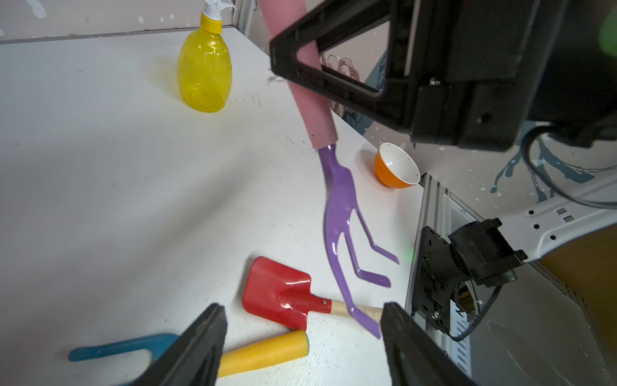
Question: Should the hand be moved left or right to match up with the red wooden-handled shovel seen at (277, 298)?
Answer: Left.

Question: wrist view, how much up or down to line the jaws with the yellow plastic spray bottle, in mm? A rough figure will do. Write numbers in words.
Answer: One hundred millimetres up.

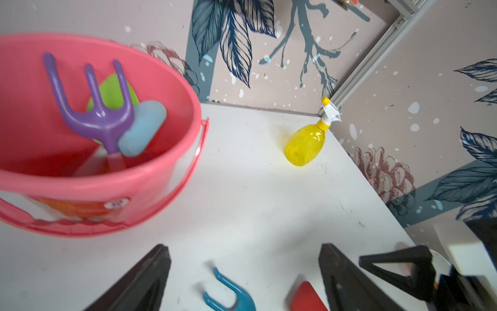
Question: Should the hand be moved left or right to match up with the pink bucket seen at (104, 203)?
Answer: Left.

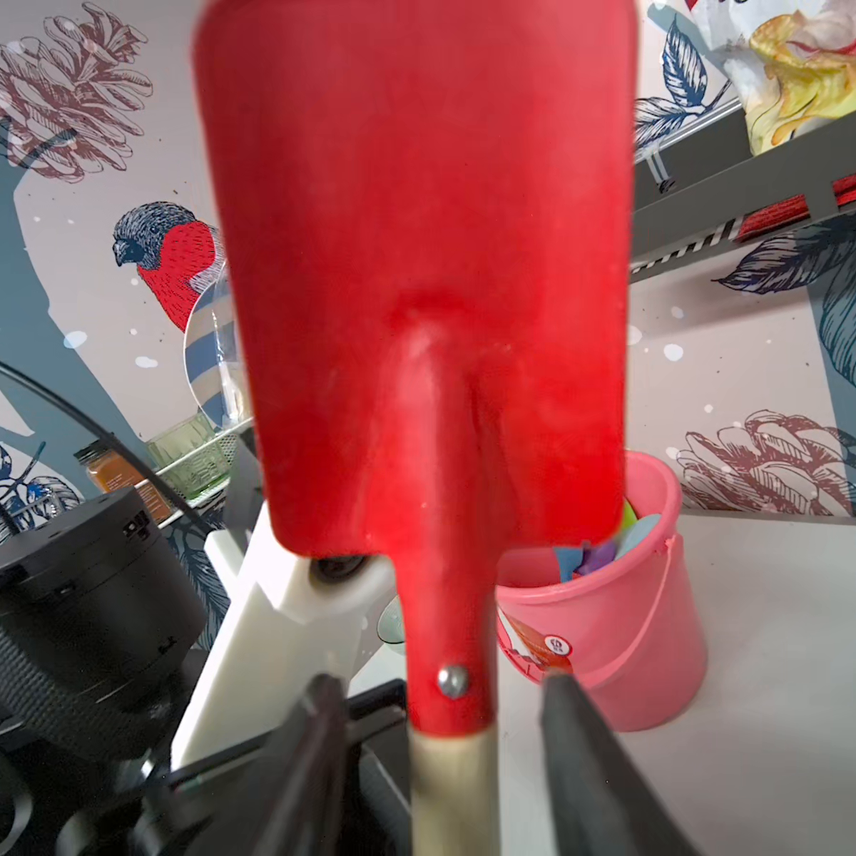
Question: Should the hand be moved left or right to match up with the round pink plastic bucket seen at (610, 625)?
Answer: Right.

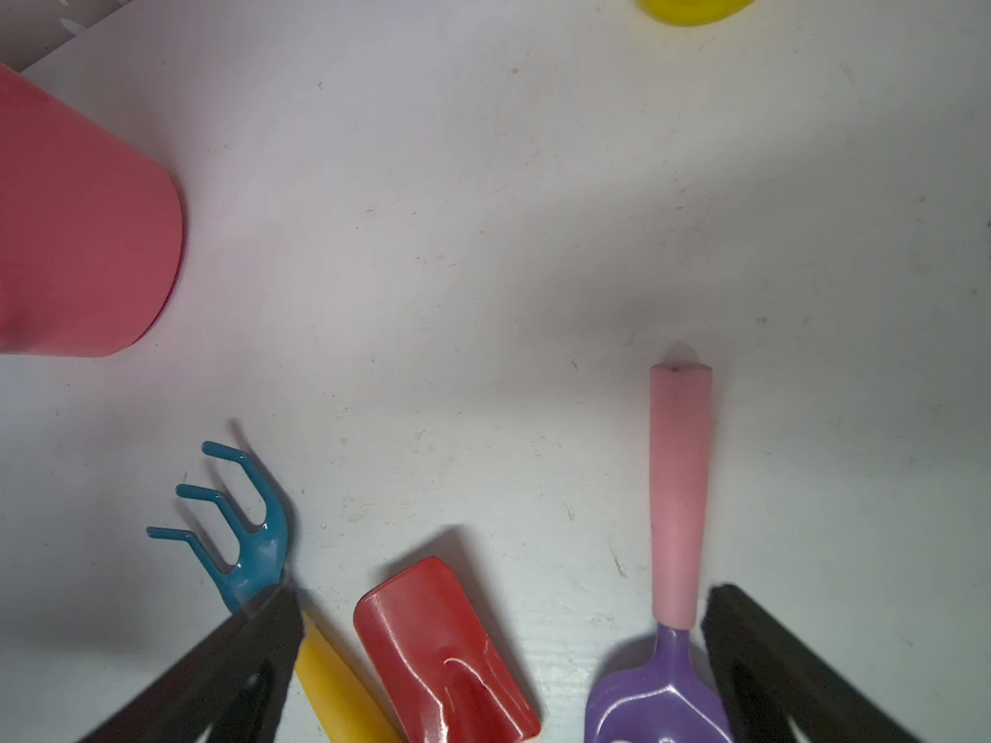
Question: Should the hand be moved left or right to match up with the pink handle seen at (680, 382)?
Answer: Right.

